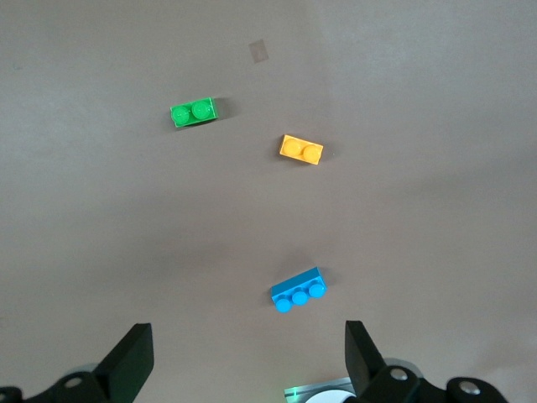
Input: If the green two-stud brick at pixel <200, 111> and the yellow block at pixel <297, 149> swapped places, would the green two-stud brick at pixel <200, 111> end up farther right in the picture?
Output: yes
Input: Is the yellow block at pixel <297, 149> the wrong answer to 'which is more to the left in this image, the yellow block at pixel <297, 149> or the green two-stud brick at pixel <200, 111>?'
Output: yes
